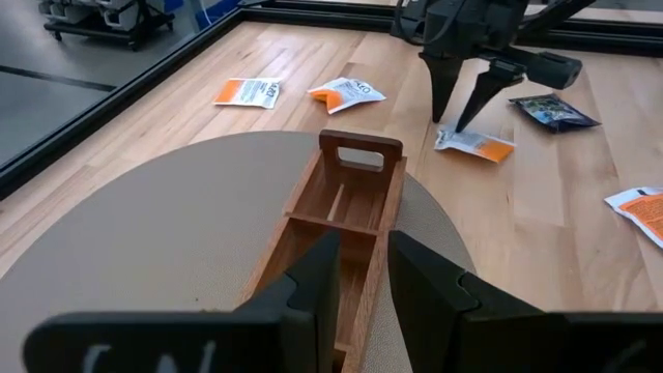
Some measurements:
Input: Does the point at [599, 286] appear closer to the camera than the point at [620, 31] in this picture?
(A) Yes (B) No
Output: A
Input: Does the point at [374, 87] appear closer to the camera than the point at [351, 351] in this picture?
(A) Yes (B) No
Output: B
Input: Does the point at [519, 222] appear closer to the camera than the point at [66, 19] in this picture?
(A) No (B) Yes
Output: B
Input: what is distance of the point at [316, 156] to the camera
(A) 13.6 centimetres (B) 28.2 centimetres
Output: B
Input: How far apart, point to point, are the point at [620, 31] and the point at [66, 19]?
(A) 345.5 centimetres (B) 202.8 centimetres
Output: A
